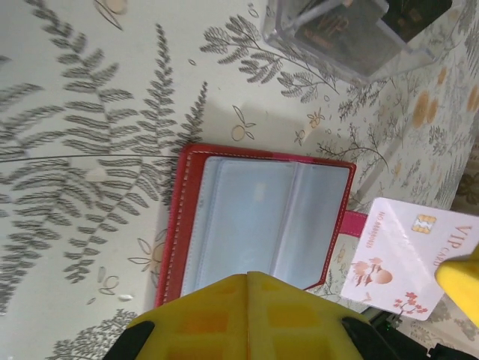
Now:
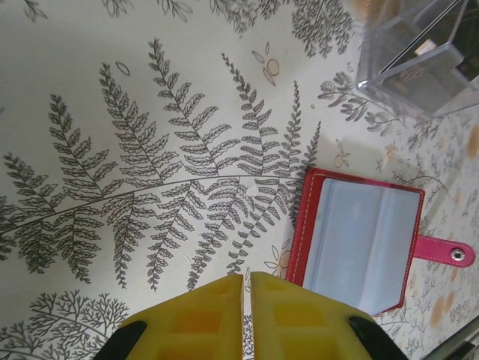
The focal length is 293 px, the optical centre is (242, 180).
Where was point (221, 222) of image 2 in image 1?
[44, 218]
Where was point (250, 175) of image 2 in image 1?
[89, 155]
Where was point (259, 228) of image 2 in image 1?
[114, 220]
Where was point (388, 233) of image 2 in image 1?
[306, 213]
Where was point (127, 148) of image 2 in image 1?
out of view
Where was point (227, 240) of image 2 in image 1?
[59, 239]
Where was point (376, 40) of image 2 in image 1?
out of view
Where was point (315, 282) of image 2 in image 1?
[200, 276]
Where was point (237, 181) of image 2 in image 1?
[66, 163]
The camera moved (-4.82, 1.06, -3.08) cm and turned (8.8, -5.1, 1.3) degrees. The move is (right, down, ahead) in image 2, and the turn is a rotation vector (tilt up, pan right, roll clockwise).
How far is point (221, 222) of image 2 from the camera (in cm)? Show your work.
In image 1: (44, 218)
Lens distortion: small
Without the rotation = (44, 218) rotated by (-8.8, 5.1, -1.3) degrees = (76, 266)
Parallax in x = 76 − 221 = -145 px
Pixels from centre = 76 − 242 = -166 px
Depth = (focal length × move right − pixels from centre × move ahead) / parallax = (293 × (-4.82) − (-166) × (-3.08)) / (-145) = (-1412.26 − 511.28) / (-145) = -1923.54 / (-145) = 13.3 cm
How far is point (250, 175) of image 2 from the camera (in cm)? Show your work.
In image 1: (89, 155)
Lens distortion: small
Without the rotation = (89, 155) rotated by (-8.8, 5.1, -1.3) degrees = (121, 203)
Parallax in x = 121 − 250 = -129 px
Pixels from centre = 121 − 242 = -121 px
Depth = (focal length × move right − pixels from centre × move ahead) / parallax = (293 × (-4.82) − (-121) × (-3.08)) / (-129) = (-1412.26 − 372.68) / (-129) = -1784.94 / (-129) = 13.8 cm
